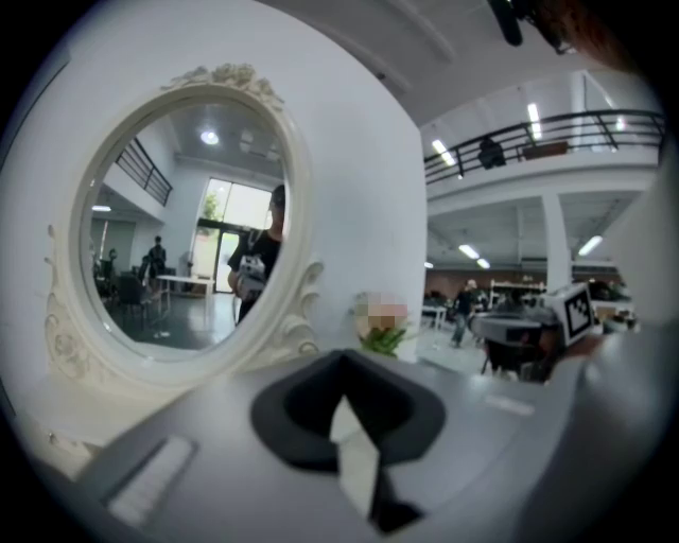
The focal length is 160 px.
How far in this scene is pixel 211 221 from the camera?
25.1cm

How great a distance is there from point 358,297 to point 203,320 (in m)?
0.360

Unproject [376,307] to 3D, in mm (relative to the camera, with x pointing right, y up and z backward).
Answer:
(72, -75, -323)

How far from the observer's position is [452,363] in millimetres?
2360

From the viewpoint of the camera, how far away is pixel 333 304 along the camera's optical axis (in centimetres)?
39.0

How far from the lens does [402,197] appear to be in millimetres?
559

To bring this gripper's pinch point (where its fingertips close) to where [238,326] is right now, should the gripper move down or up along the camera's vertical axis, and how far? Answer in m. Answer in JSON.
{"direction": "down", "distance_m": 0.047}

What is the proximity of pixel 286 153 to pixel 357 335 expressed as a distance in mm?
481

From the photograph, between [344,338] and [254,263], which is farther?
[344,338]

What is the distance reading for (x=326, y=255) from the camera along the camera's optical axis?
37.8 centimetres

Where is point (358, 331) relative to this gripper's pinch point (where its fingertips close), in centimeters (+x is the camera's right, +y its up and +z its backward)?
(2.7, -7.2, -20.9)

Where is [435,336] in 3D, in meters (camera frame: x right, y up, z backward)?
(2.610, -1.830, -3.889)

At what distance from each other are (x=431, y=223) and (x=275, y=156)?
3.623m

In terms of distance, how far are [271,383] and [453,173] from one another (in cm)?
353.6

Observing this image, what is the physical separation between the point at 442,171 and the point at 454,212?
3.184ft

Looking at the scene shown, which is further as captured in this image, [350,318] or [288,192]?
[350,318]

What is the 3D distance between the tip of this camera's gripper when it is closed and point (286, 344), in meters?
0.235

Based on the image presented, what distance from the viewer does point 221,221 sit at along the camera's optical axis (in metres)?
0.261

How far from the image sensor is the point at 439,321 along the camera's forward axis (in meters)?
4.359

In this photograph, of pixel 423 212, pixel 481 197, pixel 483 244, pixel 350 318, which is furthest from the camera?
pixel 483 244

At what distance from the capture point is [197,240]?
239 millimetres

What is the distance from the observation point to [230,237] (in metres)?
0.272

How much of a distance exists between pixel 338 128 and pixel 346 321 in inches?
22.29

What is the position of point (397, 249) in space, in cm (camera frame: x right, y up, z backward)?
(19.3, 7.4, -53.3)

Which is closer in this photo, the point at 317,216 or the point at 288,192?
the point at 288,192

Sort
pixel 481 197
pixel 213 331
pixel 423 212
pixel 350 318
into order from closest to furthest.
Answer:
pixel 213 331 < pixel 350 318 < pixel 423 212 < pixel 481 197

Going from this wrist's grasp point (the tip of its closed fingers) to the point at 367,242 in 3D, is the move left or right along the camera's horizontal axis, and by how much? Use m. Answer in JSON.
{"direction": "right", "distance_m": 0.068}
